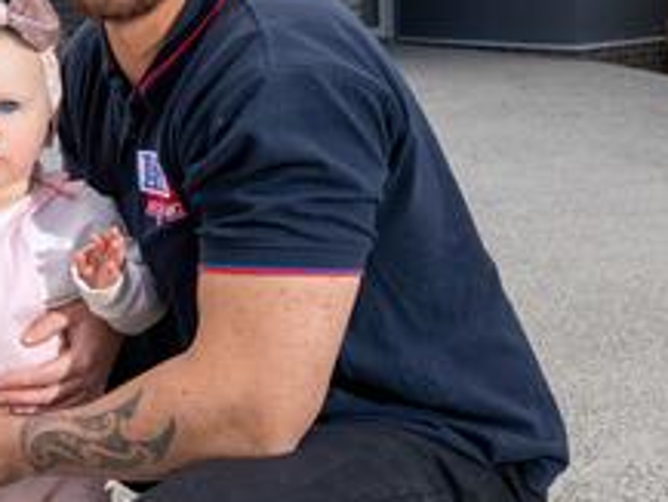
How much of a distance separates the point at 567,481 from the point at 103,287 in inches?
66.1

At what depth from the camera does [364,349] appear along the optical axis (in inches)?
71.8

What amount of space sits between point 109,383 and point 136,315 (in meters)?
0.22

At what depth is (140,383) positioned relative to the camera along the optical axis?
5.75ft

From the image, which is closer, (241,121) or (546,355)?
(241,121)

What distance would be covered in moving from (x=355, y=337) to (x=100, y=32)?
26.7 inches

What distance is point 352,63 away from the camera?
172 cm

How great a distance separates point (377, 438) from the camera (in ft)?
5.92

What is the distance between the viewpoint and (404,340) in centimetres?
183

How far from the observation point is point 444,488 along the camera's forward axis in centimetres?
181

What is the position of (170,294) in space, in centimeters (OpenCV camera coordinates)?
(-23, 6, 187)

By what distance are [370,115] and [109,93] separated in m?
0.52

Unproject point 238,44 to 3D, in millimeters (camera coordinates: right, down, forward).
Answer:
(-125, -269, 1712)

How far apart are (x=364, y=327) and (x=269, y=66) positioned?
15.4 inches

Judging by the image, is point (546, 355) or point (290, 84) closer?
point (290, 84)

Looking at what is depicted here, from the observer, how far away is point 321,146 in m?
1.63

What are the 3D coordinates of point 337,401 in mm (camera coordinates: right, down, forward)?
(1, 208, 1864)

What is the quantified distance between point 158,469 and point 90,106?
653 mm

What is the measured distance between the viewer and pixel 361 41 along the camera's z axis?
1.78m

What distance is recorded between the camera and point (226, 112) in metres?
1.67
